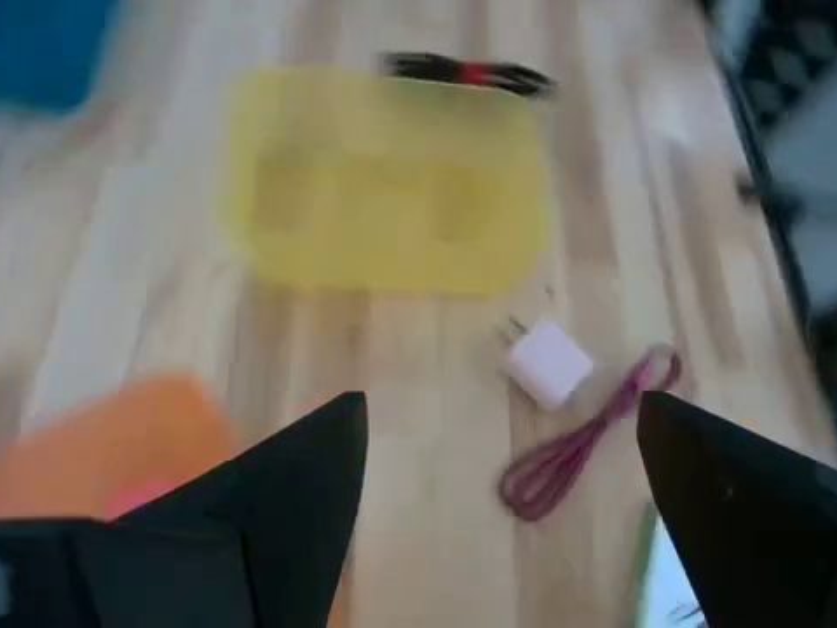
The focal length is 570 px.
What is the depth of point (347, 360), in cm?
34.0
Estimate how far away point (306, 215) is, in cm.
37.4
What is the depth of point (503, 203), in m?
0.414
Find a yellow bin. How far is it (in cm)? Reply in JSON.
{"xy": [389, 173], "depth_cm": 40.3}
